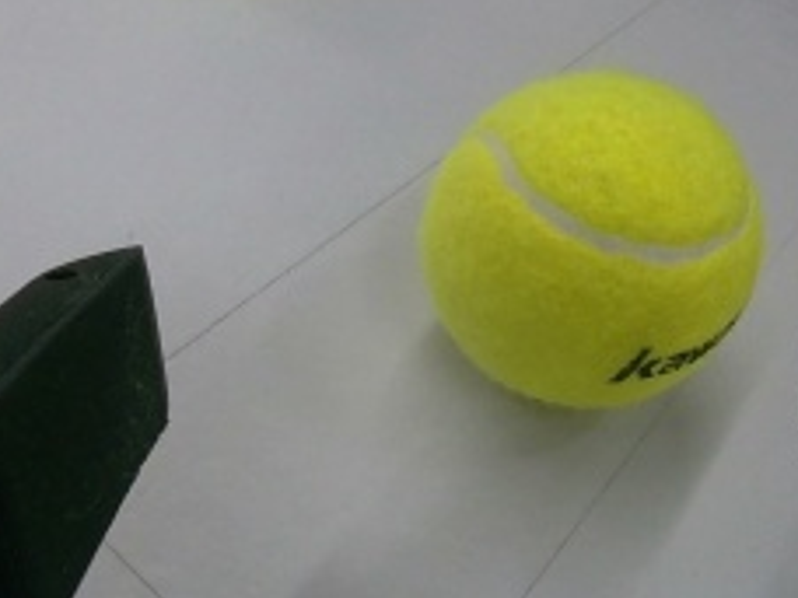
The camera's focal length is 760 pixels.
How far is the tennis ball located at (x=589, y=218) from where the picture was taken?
~12.5 cm.
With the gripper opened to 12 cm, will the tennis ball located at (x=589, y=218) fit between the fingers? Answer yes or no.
Yes.
